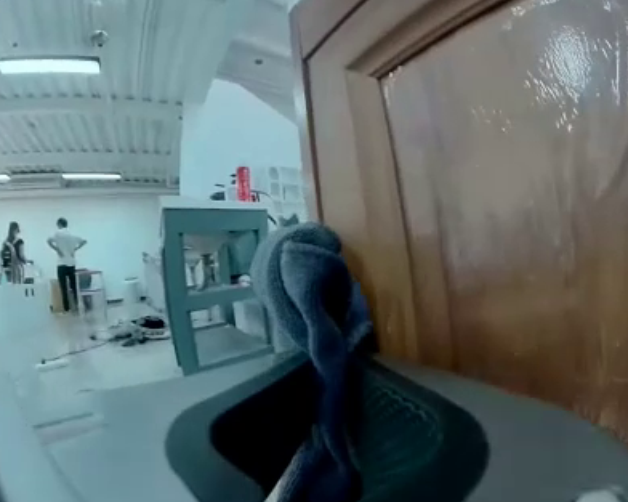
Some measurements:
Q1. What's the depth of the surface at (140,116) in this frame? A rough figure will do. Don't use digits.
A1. Two hundred eighty centimetres.

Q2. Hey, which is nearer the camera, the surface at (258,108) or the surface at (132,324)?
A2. The surface at (132,324).

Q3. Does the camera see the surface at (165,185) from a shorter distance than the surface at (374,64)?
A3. Nope.

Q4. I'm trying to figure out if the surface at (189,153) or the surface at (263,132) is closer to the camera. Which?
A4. The surface at (189,153).

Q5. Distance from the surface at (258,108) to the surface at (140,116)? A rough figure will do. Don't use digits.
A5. Two hundred eleven centimetres.

